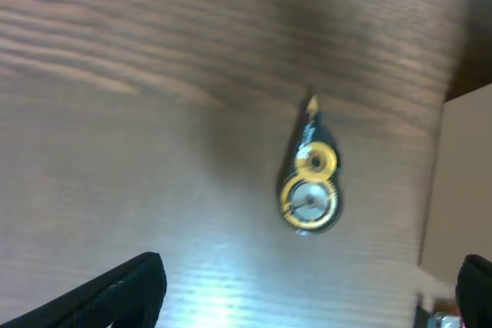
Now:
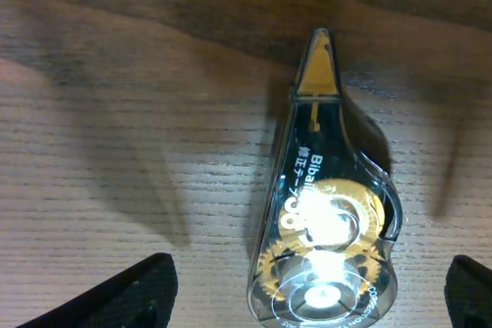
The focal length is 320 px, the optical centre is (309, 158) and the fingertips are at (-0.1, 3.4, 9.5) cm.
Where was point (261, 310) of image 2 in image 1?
[283, 207]
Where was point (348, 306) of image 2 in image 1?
[322, 208]
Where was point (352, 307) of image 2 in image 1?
[321, 208]
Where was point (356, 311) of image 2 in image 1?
[326, 211]
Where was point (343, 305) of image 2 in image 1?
[317, 207]
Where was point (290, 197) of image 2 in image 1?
[301, 146]
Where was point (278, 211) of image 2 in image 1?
[296, 152]
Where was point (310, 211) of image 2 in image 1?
[308, 152]
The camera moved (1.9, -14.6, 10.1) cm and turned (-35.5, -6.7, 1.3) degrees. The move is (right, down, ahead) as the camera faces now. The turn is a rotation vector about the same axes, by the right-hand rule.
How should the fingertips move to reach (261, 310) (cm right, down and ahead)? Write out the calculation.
Match in image 1: (283, 207)
Lens distortion: small
With the camera's turn undone = (283, 207) rotated by (35.5, 6.7, -1.3) degrees = (320, -3)
Parallax in y = -3 - 310 = -313 px
Pixels from centre = -3 - 158 = -161 px
Depth = (focal length * move down - pixels from centre * move ahead) / parallax = (320 * (-14.6) - (-161) * 10.1) / (-313) = (-4672 - (-1626.1)) / (-313) = -3045.9 / (-313) = 9.7 cm
Right of the camera = (x - centre x) * depth / focal length = (261 - 309) * 9.7 / 320 = -1.5 cm
Down from the camera = (y - centre y) * depth / focal length = (310 - 158) * 9.7 / 320 = 4.6 cm
From the fingertips = (right, down, depth) - fingertips = (-1.5, 4.6, 9.7) - (-0.1, 3.4, 9.5) = (-1.4, 1.2, 0.2) cm
Would the fingertips close on that exact spot? maybe
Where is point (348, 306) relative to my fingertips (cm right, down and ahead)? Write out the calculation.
Match in image 1: (322, 208)
Lens distortion: small
With the camera's turn undone = (322, 208) rotated by (35.5, 6.7, -1.3) degrees = (363, -4)
Parallax in y = -4 - 306 = -310 px
Pixels from centre = -4 - 158 = -162 px
Depth = (focal length * move down - pixels from centre * move ahead) / parallax = (320 * (-14.6) - (-162) * 10.1) / (-310) = (-4672 - (-1636.2)) / (-310) = -3035.8 / (-310) = 9.8 cm
Right of the camera = (x - centre x) * depth / focal length = (348 - 309) * 9.8 / 320 = 1.2 cm
Down from the camera = (y - centre y) * depth / focal length = (306 - 158) * 9.8 / 320 = 4.5 cm
From the fingertips = (right, down, depth) - fingertips = (1.2, 4.5, 9.8) - (-0.1, 3.4, 9.5) = (1.3, 1.1, 0.3) cm
Would the fingertips close on that exact spot? maybe
